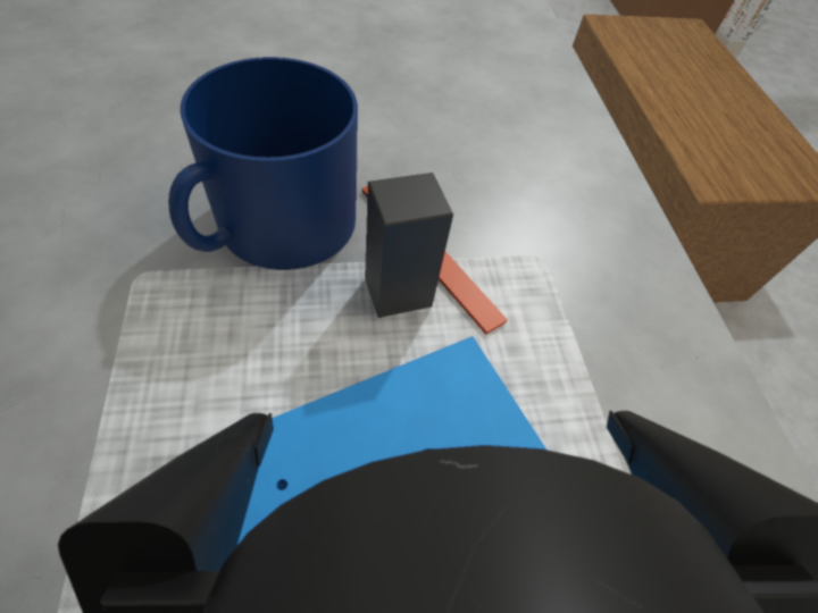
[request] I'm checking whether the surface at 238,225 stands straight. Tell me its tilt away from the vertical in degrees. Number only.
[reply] 1
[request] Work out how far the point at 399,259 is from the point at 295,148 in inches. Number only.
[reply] 5.8
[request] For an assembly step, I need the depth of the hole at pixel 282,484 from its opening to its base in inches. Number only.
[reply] 0.3
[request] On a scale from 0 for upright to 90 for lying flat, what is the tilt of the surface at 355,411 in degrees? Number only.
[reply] 90
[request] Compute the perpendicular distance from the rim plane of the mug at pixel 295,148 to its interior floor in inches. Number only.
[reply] 3.2
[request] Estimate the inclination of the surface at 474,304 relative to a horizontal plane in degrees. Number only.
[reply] 1
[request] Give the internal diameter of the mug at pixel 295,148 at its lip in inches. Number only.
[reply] 3.6
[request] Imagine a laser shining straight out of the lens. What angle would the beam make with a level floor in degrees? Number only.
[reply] 55
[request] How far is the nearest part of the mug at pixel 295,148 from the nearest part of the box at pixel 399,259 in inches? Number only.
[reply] 1.1
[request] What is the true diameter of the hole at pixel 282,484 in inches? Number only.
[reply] 0.2
